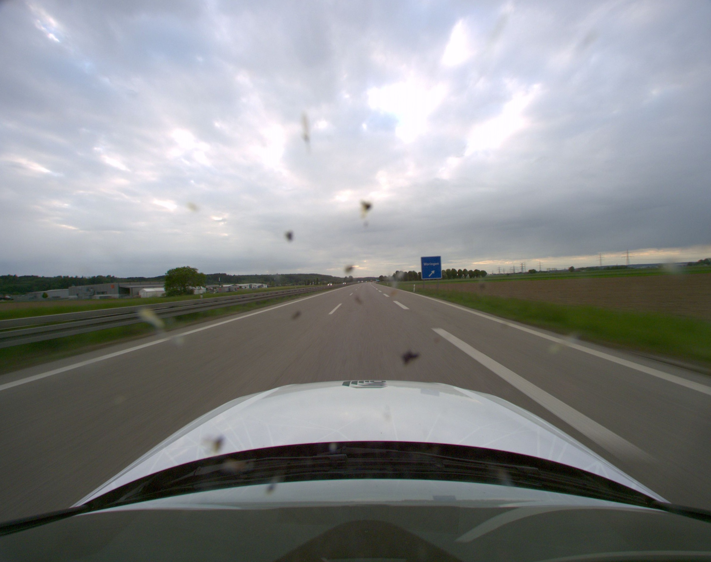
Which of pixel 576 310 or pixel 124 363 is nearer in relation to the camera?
pixel 124 363

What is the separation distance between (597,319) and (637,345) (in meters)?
1.56

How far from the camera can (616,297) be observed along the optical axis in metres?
27.0

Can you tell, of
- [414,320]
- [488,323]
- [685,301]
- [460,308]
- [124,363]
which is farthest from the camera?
[685,301]

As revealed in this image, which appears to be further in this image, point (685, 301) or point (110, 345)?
point (685, 301)

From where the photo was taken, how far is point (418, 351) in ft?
18.8

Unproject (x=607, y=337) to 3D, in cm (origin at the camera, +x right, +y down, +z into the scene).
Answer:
(604, 141, 650)

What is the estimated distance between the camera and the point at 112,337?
25.3 ft

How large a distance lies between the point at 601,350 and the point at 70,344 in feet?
40.7

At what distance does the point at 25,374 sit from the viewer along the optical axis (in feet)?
15.6

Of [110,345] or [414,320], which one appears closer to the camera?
[110,345]

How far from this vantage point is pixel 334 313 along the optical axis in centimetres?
1288

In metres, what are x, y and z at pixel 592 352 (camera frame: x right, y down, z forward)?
(4.75, 1.48, 5.45)

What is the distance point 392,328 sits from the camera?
865 cm

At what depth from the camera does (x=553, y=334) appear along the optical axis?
287 inches

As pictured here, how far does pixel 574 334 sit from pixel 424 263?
30.2 m

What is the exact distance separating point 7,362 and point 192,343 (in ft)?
10.3

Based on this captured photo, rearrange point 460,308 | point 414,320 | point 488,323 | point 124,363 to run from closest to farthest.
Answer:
1. point 124,363
2. point 488,323
3. point 414,320
4. point 460,308

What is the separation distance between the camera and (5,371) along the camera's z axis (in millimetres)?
4960

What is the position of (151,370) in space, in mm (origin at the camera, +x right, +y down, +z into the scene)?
(-3795, 1629, 4822)

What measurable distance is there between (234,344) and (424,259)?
3289 cm

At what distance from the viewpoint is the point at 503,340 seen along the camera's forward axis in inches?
261

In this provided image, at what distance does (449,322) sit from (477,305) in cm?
573
